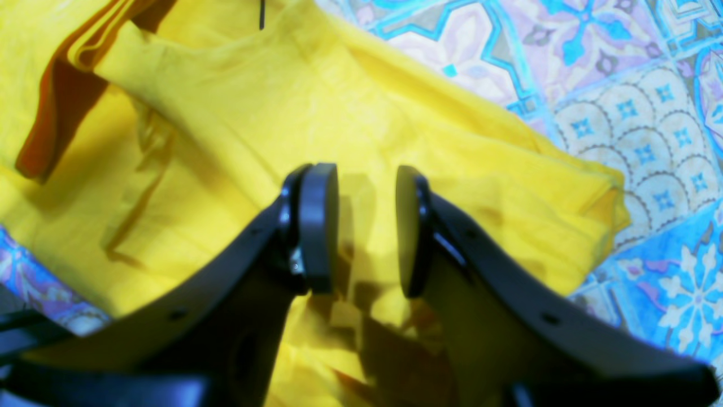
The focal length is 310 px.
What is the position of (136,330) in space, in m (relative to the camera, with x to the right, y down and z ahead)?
(-0.038, 0.021, 0.052)

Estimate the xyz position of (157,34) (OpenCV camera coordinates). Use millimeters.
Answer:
(-109, -91, 164)

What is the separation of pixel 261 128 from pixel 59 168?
10.5 centimetres

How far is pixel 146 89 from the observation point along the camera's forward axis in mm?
140

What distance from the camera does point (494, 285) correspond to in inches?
2.49

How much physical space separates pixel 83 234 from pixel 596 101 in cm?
28.4

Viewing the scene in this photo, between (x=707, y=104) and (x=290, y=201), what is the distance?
25.5 cm

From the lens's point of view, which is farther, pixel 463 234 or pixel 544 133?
pixel 544 133

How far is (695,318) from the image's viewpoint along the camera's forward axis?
0.174 metres

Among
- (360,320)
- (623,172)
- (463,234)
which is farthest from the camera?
(623,172)

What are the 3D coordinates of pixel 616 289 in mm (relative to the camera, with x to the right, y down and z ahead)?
(143, 48, 172)

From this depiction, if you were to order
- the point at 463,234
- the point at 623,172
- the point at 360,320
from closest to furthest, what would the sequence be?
the point at 463,234 → the point at 360,320 → the point at 623,172

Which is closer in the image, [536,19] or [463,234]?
[463,234]

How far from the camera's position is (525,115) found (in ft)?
0.587

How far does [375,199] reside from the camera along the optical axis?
142mm

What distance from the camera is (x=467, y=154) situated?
0.148 meters

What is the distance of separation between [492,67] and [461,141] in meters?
0.066

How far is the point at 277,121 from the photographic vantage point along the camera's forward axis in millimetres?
145

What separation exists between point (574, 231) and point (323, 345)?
12.3cm

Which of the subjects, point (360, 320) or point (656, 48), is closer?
point (360, 320)

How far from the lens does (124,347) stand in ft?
0.155

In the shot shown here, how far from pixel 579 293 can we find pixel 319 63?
185 millimetres

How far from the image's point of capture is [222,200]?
5.95 inches
